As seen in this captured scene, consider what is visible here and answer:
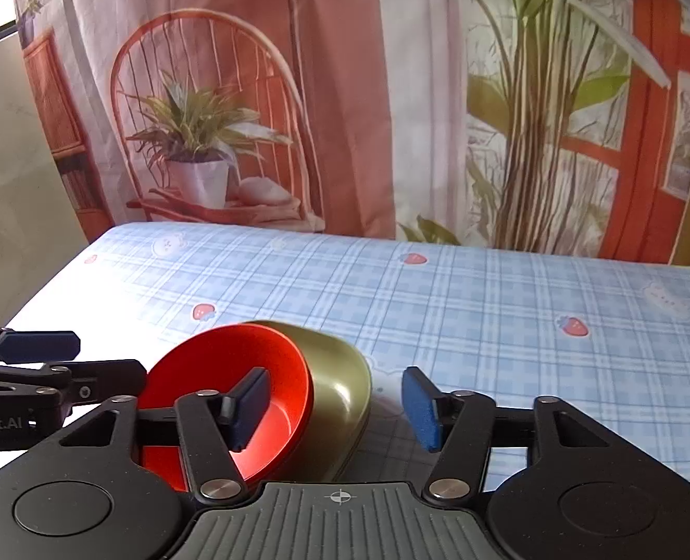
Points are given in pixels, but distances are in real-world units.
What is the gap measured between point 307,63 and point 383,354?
359mm

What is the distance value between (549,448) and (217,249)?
1.531 feet

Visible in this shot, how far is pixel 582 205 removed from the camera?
405 mm

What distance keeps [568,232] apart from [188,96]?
57.4 cm

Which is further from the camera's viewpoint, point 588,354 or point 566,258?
point 566,258

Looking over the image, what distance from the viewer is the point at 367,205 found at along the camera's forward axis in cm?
54.7

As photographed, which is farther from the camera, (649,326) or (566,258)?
(566,258)

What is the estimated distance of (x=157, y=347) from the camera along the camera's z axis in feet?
1.150

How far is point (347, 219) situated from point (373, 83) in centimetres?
21.1

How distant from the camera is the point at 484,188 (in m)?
0.458

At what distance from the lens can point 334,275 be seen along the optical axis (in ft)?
1.343

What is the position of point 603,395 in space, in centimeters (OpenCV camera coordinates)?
(20.3, 9.0, 24.7)

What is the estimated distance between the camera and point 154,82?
1.715ft

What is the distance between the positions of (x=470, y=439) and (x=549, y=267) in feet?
1.222

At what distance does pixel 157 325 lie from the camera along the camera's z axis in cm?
37.6

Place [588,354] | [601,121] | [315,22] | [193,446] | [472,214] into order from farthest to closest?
[472,214]
[315,22]
[601,121]
[588,354]
[193,446]

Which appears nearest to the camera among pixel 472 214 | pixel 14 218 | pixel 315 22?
pixel 315 22

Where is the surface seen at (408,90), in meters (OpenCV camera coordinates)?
(0.075, -0.222, 0.418)

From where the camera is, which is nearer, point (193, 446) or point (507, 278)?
point (193, 446)

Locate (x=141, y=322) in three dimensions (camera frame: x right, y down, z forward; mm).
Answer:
(-219, 46, 382)

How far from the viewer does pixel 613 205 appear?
38.1cm

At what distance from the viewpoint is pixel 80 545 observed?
3.5 cm

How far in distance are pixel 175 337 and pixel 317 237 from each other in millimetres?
217
